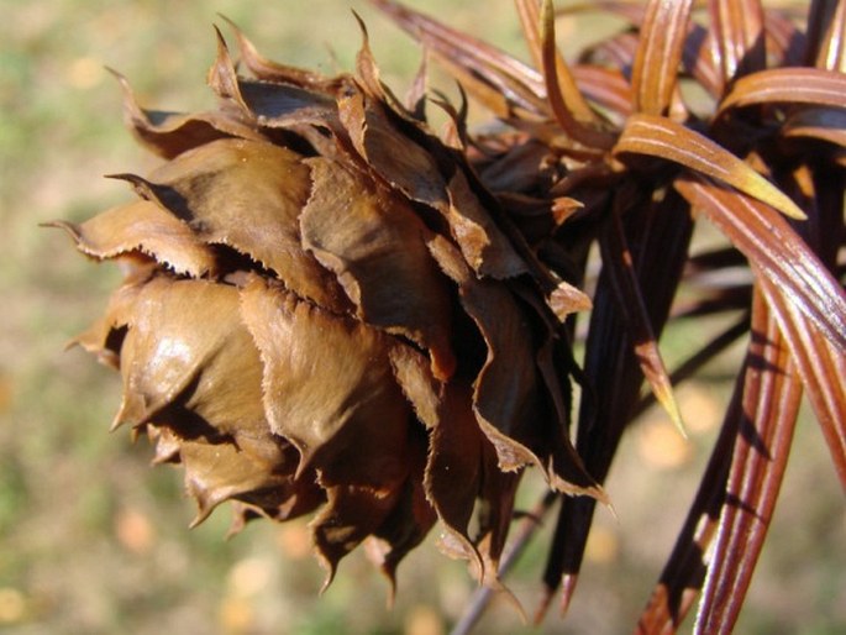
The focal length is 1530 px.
Q: Give me the width of the cunninghamia lanceolata cone at pixel (x=334, y=316), please. (in cm)
A: Somewhere near 3.2 cm.
Q: How far from the camera would you say the cunninghamia lanceolata cone at pixel (x=334, y=316) is in cm?
A: 8.3 cm from the camera.
Q: camera to the needle-like leaf at pixel (x=751, y=473) distance pls
(in cm)
A: Its depth is about 8.8 cm.
Q: Using depth, how far is the needle-like leaf at pixel (x=751, y=473) from the cunninghamia lanceolata cone at pixel (x=334, y=316) in cm?
A: 2.6 cm
